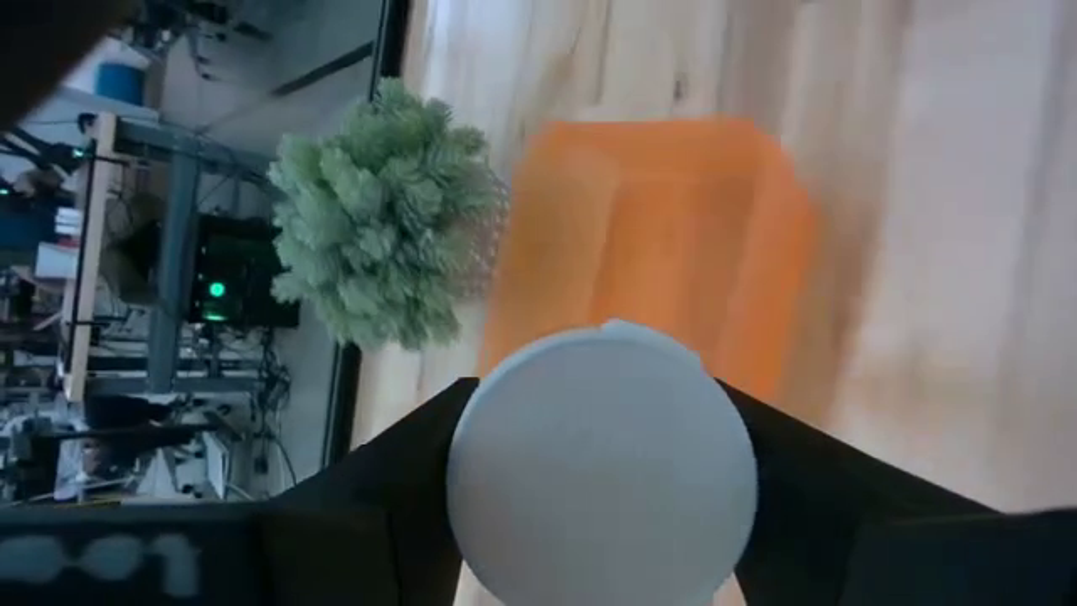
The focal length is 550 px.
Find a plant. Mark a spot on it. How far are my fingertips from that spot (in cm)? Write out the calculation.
Where the fingertips would meet: at (593, 405), depth ≈ 11.0 cm
Plant: at (387, 186), depth ≈ 25.7 cm
Forward = object depth - fingertip depth = 25.7 - 11.0 = 14.7 cm
Right of the fingertips ≈ -8.3 cm
Down from the fingertips ≈ -7.8 cm
Total distance = sqrt(forward^2 + right^2 + down^2) = sqrt(14.7^2 + (-8.3)^2 + (-7.8)^2) = 18.6 cm
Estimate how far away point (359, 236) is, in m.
0.265
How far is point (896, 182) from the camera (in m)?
0.208
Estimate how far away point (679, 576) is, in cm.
7.6
